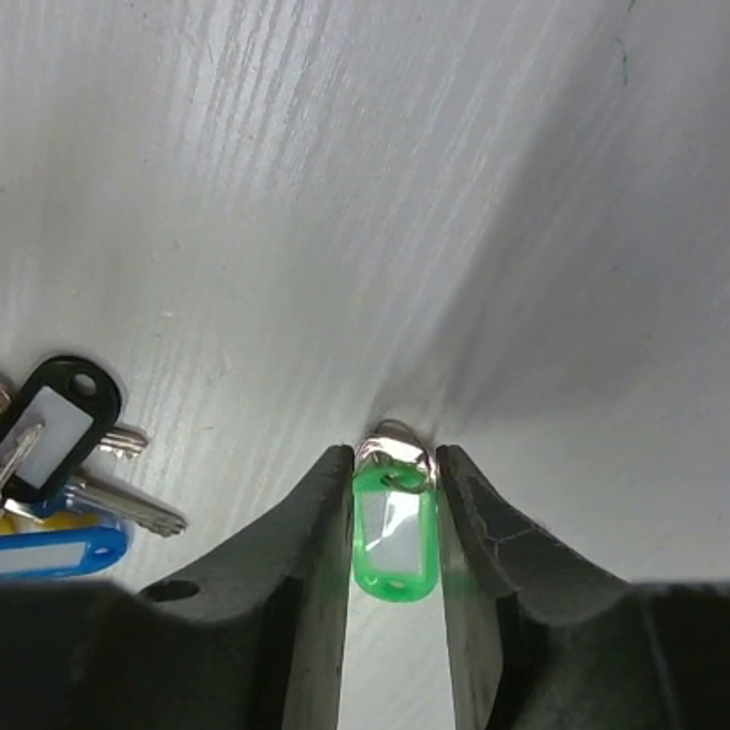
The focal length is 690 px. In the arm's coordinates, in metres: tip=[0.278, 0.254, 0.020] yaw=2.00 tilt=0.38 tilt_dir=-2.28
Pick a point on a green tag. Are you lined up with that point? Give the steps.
Green tag: pixel (394, 520)
Going straight down, the gripper lands at: (401, 433)
Offset right in the image ≈ -0.001 m
Offset up in the image ≈ -0.025 m
Image right, in the arm's axes = (cos(yaw), sin(yaw)) = (cos(2.00), sin(2.00)) = (-0.416, 0.909)
Image up, in the arm's axes = (-sin(yaw), cos(yaw)) = (-0.909, -0.416)
Move = offset right × image right + offset up × image up = -0.001 × (-0.416, 0.909) + (-0.025) × (-0.909, -0.416) = (0.023, 0.009) m
Target = tip + move = (0.278, 0.254) + (0.023, 0.009) = (0.301, 0.263) m
Length of the move = √(0.023² + 0.009²) = 0.025 m
Lined up (within 0.02 m)? 0.025 ≥ 0.02, so no
